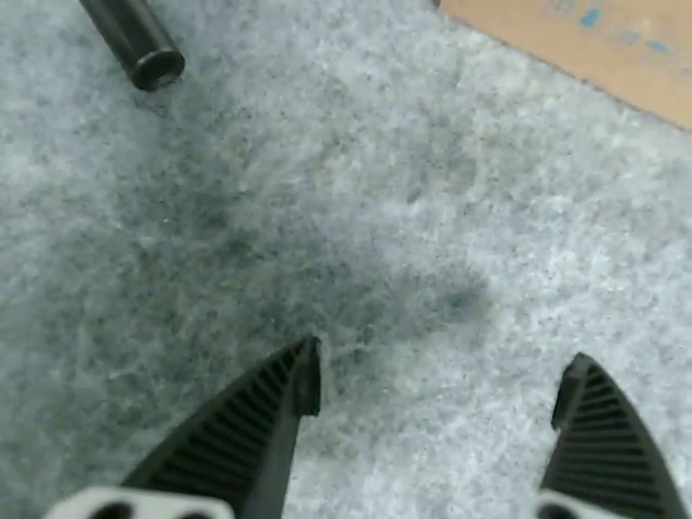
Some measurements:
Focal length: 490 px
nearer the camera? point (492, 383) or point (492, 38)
Point (492, 383).
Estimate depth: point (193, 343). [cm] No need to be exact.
14 cm.
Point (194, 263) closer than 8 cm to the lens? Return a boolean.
False
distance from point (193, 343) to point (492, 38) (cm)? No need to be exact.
14 cm.
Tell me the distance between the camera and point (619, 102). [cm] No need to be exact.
17 cm.
